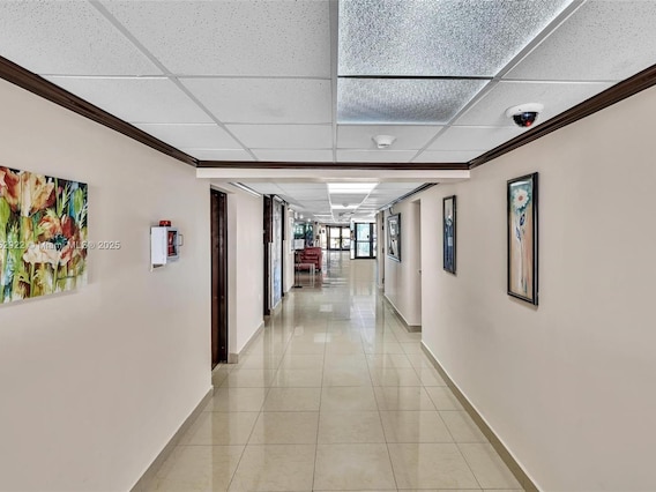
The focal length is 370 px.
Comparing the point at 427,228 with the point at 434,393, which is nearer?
the point at 434,393

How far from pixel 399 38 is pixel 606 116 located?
1200 mm

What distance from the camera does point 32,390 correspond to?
65.7 inches

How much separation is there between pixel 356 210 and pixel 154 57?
9650 millimetres

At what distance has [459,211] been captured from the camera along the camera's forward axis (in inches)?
155

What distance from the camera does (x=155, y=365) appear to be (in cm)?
277

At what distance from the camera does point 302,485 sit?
8.63ft

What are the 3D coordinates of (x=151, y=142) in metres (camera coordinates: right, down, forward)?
(-1.22, -0.72, 2.63)

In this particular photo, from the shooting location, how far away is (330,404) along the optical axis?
3841 millimetres

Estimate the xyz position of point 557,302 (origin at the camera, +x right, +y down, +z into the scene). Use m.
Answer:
(1.36, 0.33, 2.16)

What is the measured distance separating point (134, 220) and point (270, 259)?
5168mm

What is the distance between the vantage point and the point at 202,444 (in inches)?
124

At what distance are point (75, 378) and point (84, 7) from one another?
1682mm

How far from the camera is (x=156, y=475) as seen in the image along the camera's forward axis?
2746 millimetres

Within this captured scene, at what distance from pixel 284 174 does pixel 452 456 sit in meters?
2.79

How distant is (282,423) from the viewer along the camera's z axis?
3.49m

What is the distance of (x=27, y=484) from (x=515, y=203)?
10.2 feet

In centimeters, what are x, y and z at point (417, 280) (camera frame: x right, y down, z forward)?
(161, 61, 662)

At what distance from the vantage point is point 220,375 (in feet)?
15.3

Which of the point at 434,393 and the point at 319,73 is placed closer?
the point at 319,73

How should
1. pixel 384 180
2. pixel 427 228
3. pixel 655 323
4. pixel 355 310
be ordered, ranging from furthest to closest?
pixel 355 310 → pixel 427 228 → pixel 384 180 → pixel 655 323

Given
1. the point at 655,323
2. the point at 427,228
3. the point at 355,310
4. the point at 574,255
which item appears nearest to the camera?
the point at 655,323

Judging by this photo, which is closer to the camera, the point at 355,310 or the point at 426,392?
the point at 426,392
